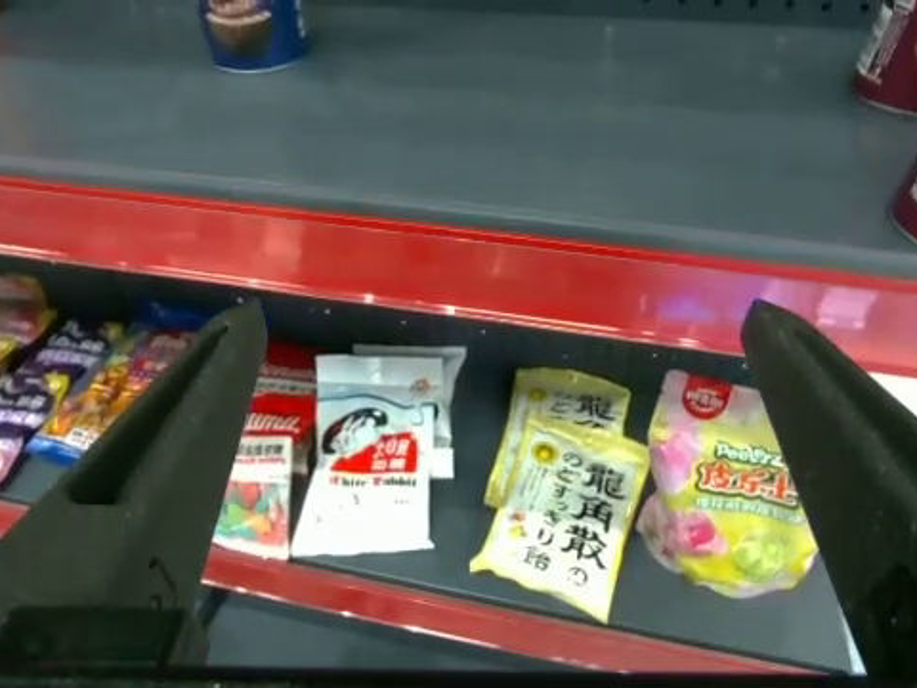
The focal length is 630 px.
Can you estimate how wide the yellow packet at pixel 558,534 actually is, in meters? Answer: Probably around 0.121 m.
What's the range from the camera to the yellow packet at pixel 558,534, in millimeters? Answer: Roughly 608 mm from the viewpoint.
